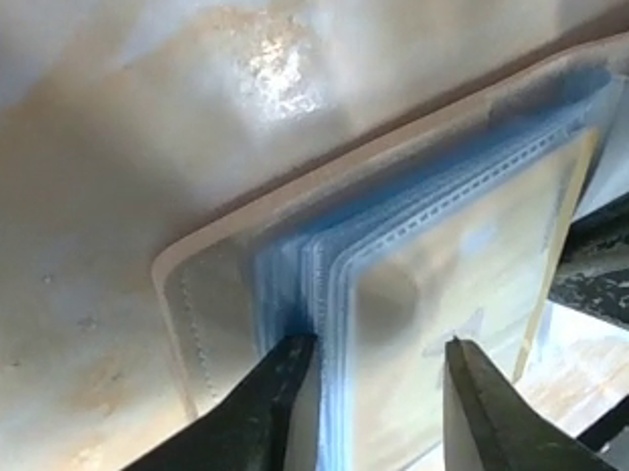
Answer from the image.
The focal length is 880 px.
Along the camera's viewing axis, pixel (460, 170) is 0.14 m out.
The distance from the camera to pixel (516, 39) comes out to 0.14 m.
The distance of pixel (221, 31) from pixel (334, 223) is about 0.04 m.
Comparing how far pixel (176, 249) and pixel (221, 31) are from the camera, the farther is pixel (176, 249).
Pixel (516, 39) lies at a distance from pixel (460, 170) of about 0.02 m.
From the lens, pixel (334, 223) is about 0.13 m away.
